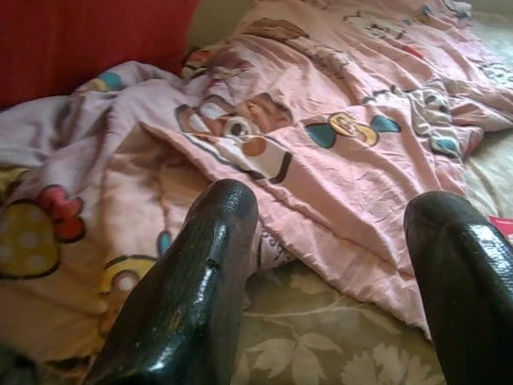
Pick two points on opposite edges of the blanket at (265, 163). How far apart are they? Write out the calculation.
Actual size ≈ 61.9 cm
Opposite edges: (19, 183), (474, 147)
Size in the image = √((474 − 19)² + (183 − 147)²) = 456 px
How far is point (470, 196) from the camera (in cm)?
54.9
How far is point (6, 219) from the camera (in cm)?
32.8
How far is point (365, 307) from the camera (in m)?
0.383
